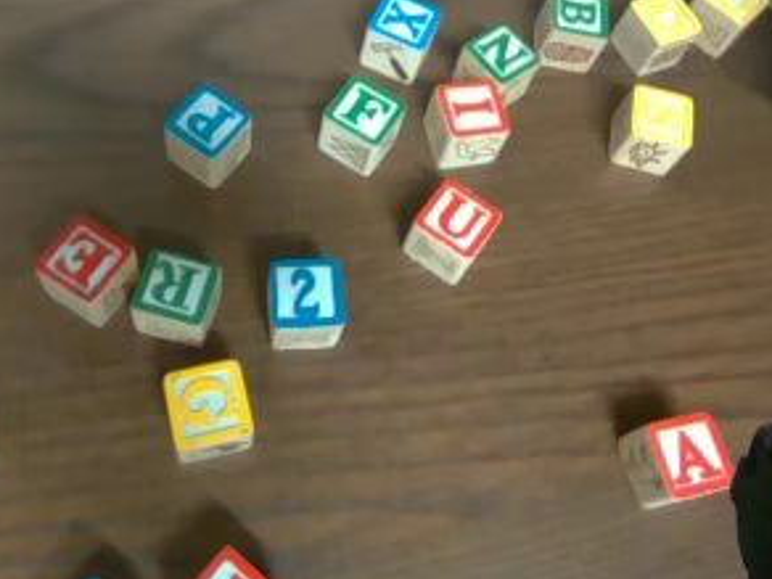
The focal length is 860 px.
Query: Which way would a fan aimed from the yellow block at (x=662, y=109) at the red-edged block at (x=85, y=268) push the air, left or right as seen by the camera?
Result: left
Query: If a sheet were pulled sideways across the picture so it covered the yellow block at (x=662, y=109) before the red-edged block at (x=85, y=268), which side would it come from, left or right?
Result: right
